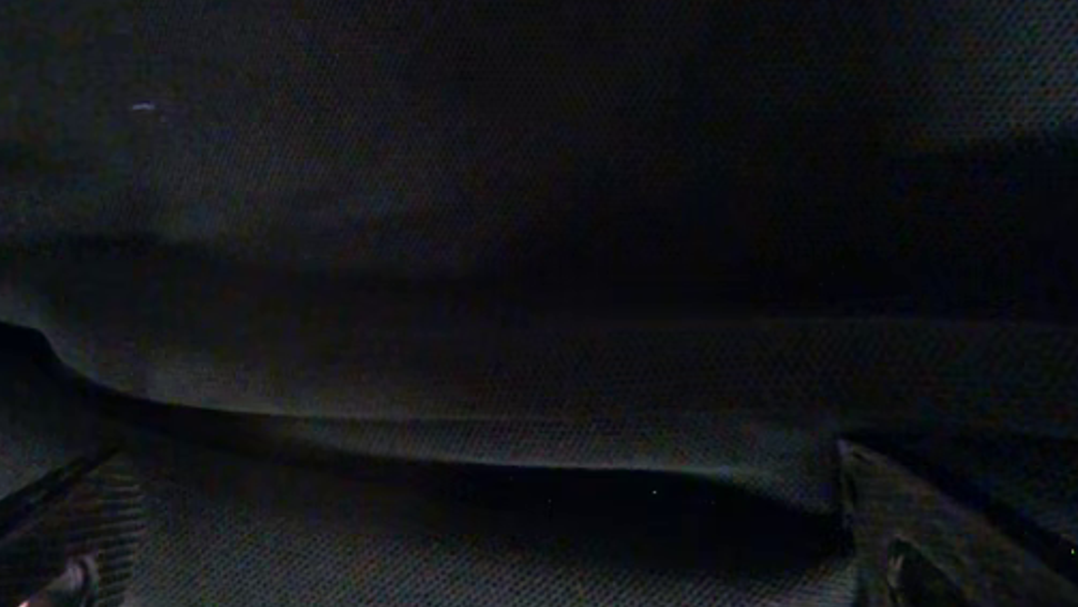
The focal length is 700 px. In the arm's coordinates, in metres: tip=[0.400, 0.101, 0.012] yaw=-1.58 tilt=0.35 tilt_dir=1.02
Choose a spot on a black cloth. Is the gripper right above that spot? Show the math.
Black cloth: at (459, 187)
Going straight down, the gripper lands at: (499, 428)
Error right in the image ≈ -0.008 m
Error up in the image ≈ 0.037 m
Image right, in the arm's axes = (cos(yaw), sin(yaw)) = (cos(-1.58), sin(-1.58)) = (-0.009, -1.000)
Image up, in the arm's axes = (-sin(yaw), cos(yaw)) = (1.000, -0.009)
Move = error right * image right + error up * image up = -0.008 * (-0.009, -1.000) + 0.037 * (1.000, -0.009) = (0.037, 0.008) m
New position = tip + move = (0.400, 0.101) + (0.037, 0.008) = (0.437, 0.109) m
Distance to move = sqrt(0.037^2 + 0.008^2) = 0.038 m
Lined up (within 0.02 m)? 0.038 >= 0.02, so no
